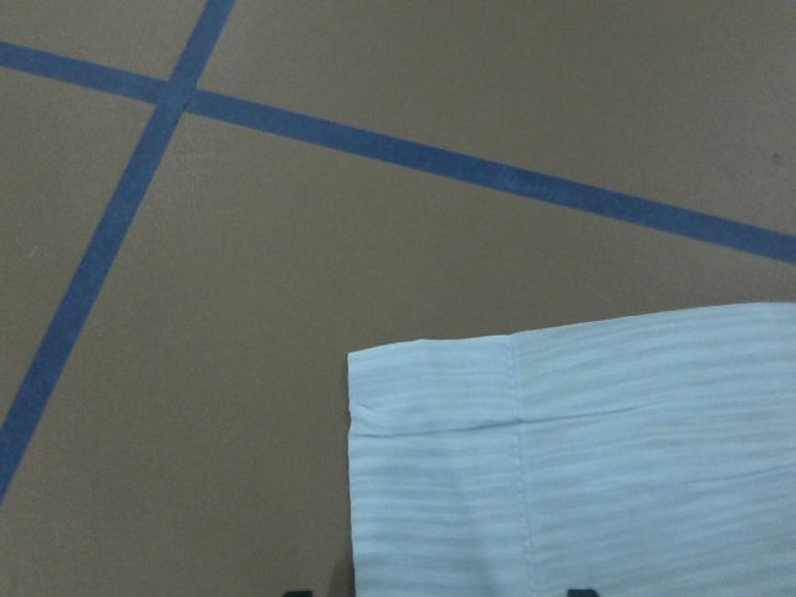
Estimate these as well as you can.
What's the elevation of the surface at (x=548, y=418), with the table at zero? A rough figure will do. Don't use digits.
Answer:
zero centimetres
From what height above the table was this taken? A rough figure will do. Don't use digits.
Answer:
seventeen centimetres
